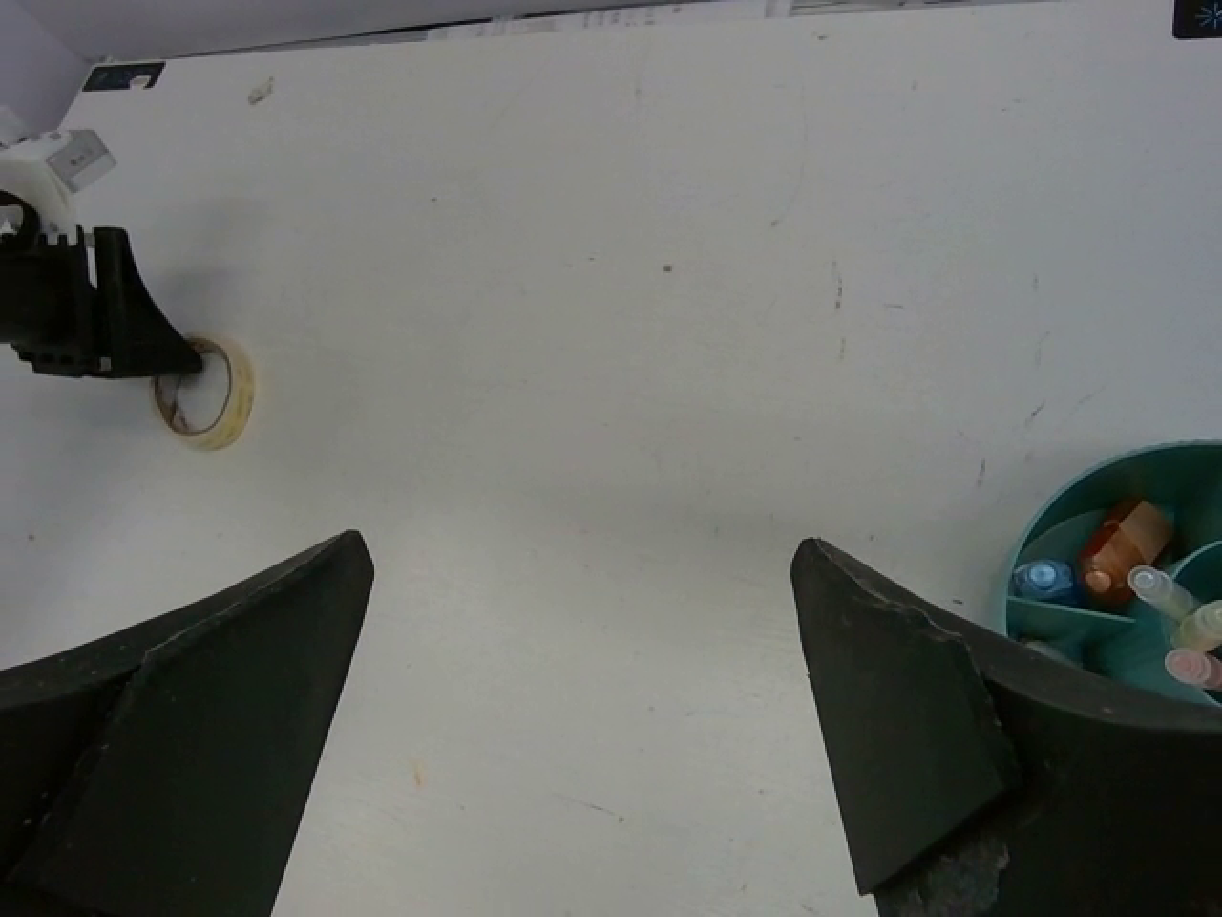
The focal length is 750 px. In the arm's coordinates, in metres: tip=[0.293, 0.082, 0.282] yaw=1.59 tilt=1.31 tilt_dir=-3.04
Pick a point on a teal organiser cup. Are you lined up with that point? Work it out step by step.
Teal organiser cup: at (1177, 476)
Where the gripper would land if lowered straight down: (753, 702)
Offset right in the picture ≈ 0.184 m
Offset up in the picture ≈ 0.075 m
Picture right, in the arm's axes = (cos(yaw), sin(yaw)) = (cos(1.59), sin(1.59)) = (-0.019, 1.000)
Picture up, in the arm's axes = (-sin(yaw), cos(yaw)) = (-1.000, -0.019)
Move = offset right × picture right + offset up × picture up = 0.184 × (-0.019, 1.000) + 0.075 × (-1.000, -0.019) = (-0.078, 0.183) m
Goal = tip + move = (0.293, 0.082) + (-0.078, 0.183) = (0.215, 0.265) m
Distance to move = √((-0.078)² + 0.183²) = 0.199 m
Lined up (within 0.02 m)? 0.199 ≥ 0.02, so no
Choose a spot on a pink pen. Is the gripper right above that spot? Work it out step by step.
Pink pen: at (1190, 667)
Where the gripper would land if lowered straight down: (753, 702)
Offset right in the picture ≈ 0.139 m
Offset up in the picture ≈ -0.012 m, ignoring height (the point only appears above the landing spot because of the viewpoint)
Picture right, in the arm's axes = (cos(yaw), sin(yaw)) = (cos(1.59), sin(1.59)) = (-0.019, 1.000)
Picture up, in the arm's axes = (-sin(yaw), cos(yaw)) = (-1.000, -0.019)
Move = offset right × picture right + offset up × picture up = 0.139 × (-0.019, 1.000) + (-0.012) × (-1.000, -0.019) = (0.009, 0.139) m
Goal = tip + move = (0.293, 0.082) + (0.009, 0.139) = (0.302, 0.221) m
Distance to move = √(0.009² + 0.139²) = 0.139 m
Lined up (within 0.02 m)? 0.139 ≥ 0.02, so no
